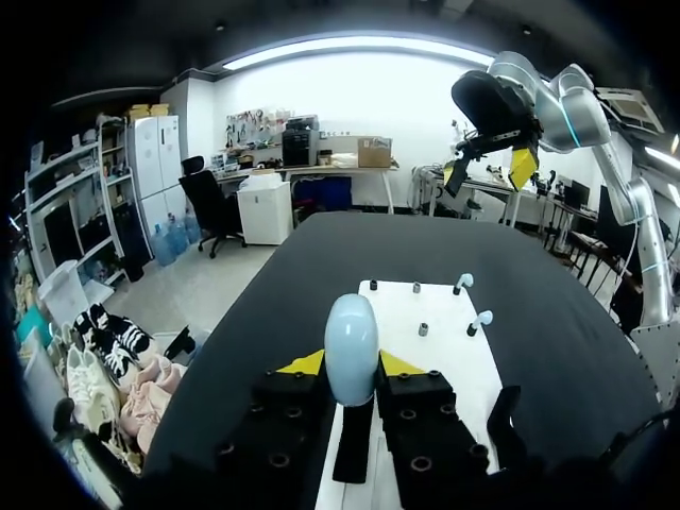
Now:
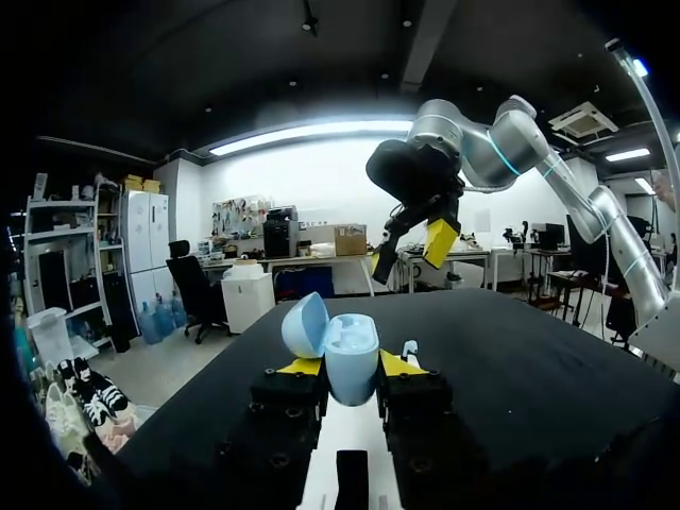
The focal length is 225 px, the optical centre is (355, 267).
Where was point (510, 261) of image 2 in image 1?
[531, 205]
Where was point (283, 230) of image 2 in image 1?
[302, 139]
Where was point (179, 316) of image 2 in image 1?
[192, 232]
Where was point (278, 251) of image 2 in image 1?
[297, 160]
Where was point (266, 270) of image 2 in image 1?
[284, 179]
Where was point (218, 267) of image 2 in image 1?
[233, 178]
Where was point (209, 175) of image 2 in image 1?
[223, 90]
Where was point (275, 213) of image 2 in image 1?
[295, 122]
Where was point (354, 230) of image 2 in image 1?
[379, 142]
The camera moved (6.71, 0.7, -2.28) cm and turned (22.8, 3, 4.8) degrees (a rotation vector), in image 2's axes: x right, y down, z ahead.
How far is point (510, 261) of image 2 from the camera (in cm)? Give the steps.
Match in image 1: (531, 205)
Lens distortion: too large to triangulate
Estimated depth ~ 294.7 cm
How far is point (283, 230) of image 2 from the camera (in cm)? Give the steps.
Match in image 1: (302, 139)
Lens distortion: too large to triangulate
Estimated depth ~ 263.1 cm
